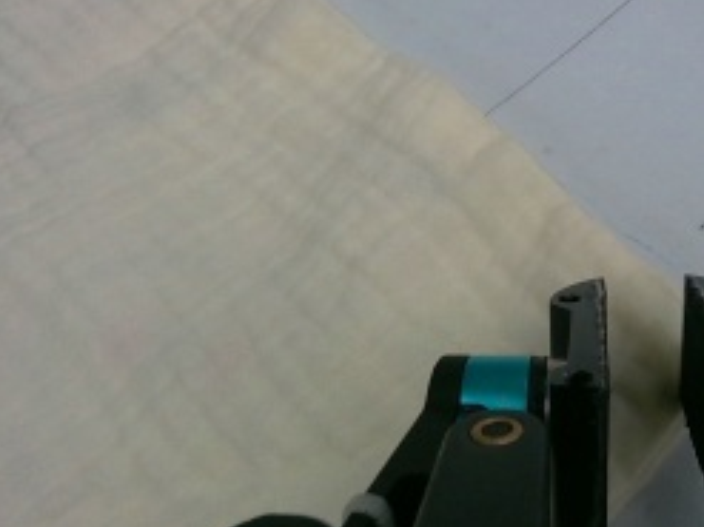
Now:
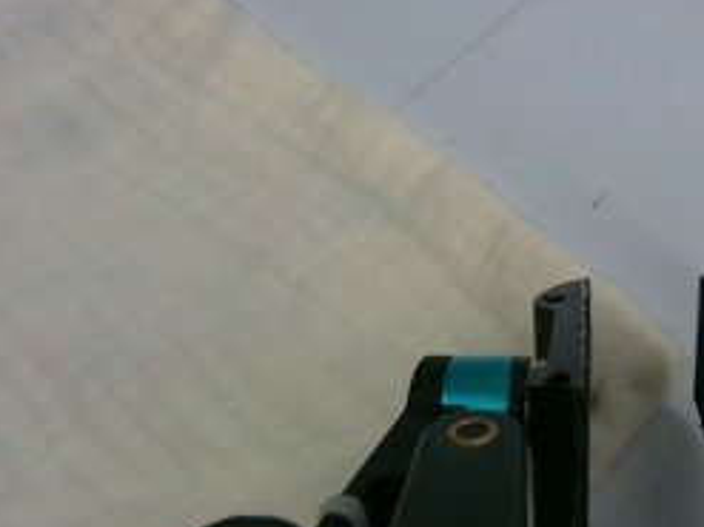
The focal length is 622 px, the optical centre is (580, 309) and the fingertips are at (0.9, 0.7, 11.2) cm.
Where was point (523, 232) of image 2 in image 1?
[577, 218]
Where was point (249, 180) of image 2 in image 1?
[310, 153]
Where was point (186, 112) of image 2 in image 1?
[250, 82]
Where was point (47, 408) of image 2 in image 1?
[118, 396]
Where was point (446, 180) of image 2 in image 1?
[502, 158]
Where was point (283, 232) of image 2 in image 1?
[342, 208]
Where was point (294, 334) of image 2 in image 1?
[354, 320]
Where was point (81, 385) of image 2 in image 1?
[151, 373]
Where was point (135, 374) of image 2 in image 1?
[203, 362]
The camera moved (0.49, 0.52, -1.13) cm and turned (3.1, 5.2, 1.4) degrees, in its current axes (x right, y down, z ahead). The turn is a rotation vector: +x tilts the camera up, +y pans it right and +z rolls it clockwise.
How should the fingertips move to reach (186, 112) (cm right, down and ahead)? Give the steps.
Same point in image 1: (250, 82)
Lens distortion: small, but the point shifts too little to triangulate reliably
Depth ≈ 15.5 cm
Right of the camera = (x - centre x) * depth / focal length = (186 - 580) * 15.5 / 622 = -9.8 cm
Down from the camera = (y - centre y) * depth / focal length = (112 - 309) * 15.5 / 622 = -4.9 cm
From the fingertips = (right, down, depth) - fingertips = (-9.8, -4.9, 15.5) - (0.9, 0.7, 11.2) = (-10.7, -5.6, 4.3) cm
Would the fingertips close on that exact spot? no
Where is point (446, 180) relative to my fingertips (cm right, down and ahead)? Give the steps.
Same point in image 1: (502, 158)
Lens distortion: small
Without the rotation = (502, 158) rotated by (-3.1, -5.2, -1.4) degrees = (442, 194)
Shift in y = 194 - 180 = 14 px
Pixels from centre = 194 - 309 = -115 px
Depth = (focal length * move down - pixels from centre * move ahead) / shift = (622 * 0.52 - (-115) * (-1.13)) / 14 = (323.44 - 129.95) / 14 = 193.49 / 14 = 13.8 cm
Right of the camera = (x - centre x) * depth / focal length = (446 - 580) * 13.8 / 622 = -3.0 cm
Down from the camera = (y - centre y) * depth / focal length = (180 - 309) * 13.8 / 622 = -2.9 cm
From the fingertips = (right, down, depth) - fingertips = (-3.0, -2.9, 13.8) - (0.9, 0.7, 11.2) = (-3.9, -3.6, 2.6) cm
Would the fingertips close on that exact spot? no
